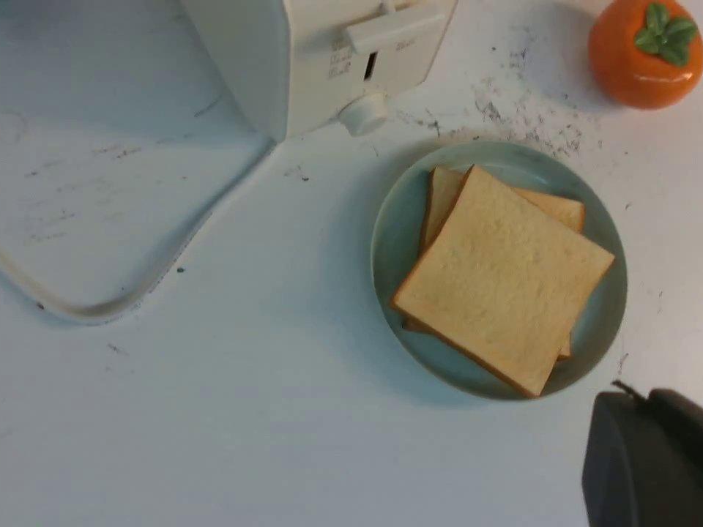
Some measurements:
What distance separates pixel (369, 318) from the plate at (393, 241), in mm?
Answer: 54 millimeters
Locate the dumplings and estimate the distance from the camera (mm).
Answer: The camera can't see the dumplings from here.
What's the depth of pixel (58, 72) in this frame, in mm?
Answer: 427 millimeters
